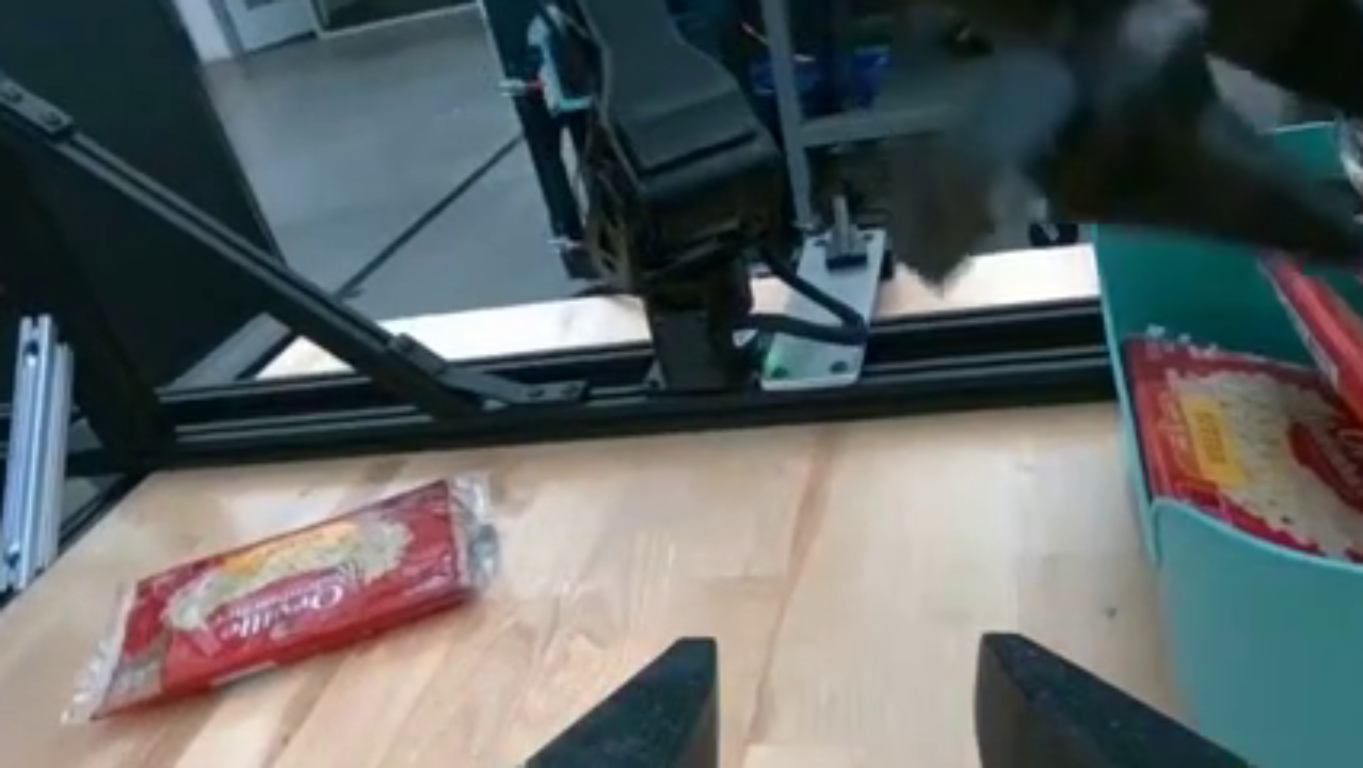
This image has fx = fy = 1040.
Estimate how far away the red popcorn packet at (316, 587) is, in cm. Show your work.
Real span ≈ 19.3 cm
Edges: (91, 663), (494, 528)
Span in pixels = √((494 − 91)² + (663 − 528)²) = 425 px
Depth = focal length × real span / span in pixels = 1040 × 19.3 / 425 = 47.2 cm
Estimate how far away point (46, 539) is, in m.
0.56
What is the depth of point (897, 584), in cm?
40.9
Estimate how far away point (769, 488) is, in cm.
48.1
